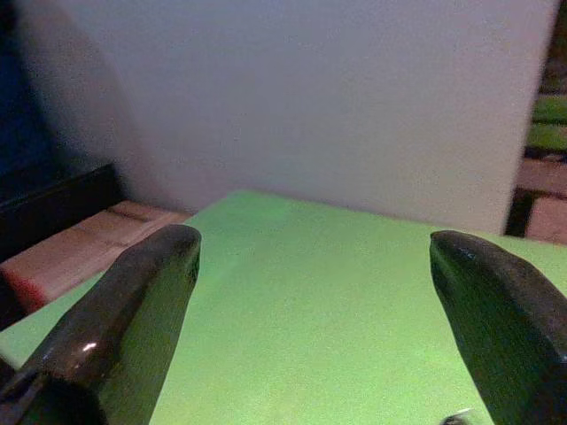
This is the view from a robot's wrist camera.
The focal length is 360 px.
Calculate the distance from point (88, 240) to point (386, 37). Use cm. It comes to 68.5 centimetres.
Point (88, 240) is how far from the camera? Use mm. Looks like 757 millimetres.
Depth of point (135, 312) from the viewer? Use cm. Close to 6.3 centimetres.
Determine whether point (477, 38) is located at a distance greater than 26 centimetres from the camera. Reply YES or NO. YES
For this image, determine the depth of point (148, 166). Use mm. I'd say 827 millimetres.
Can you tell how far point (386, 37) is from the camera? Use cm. 46.2 centimetres or so.
